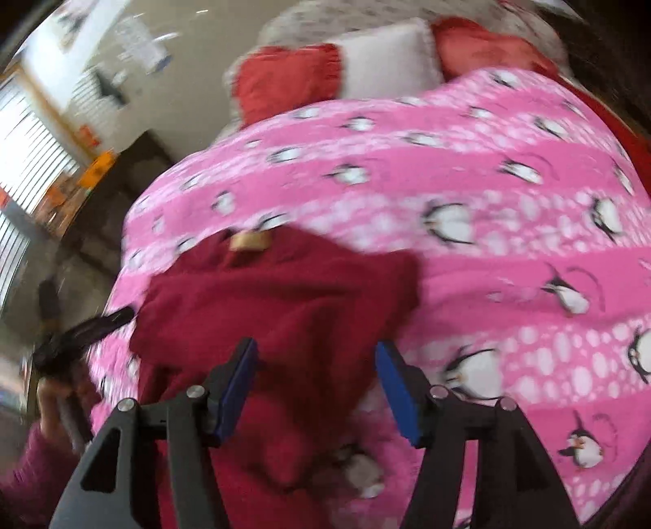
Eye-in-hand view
Question: camera to pixel (516,251) distance pls
No need to be exact.
Answer: 166 mm

Question: What's the camera depth reading for pixel (503,263)? No need to be exact.
Answer: 169 mm

Question: Tell me the distance between pixel (392,195) and pixel (252,90). No need to be exact.
Answer: 742 mm

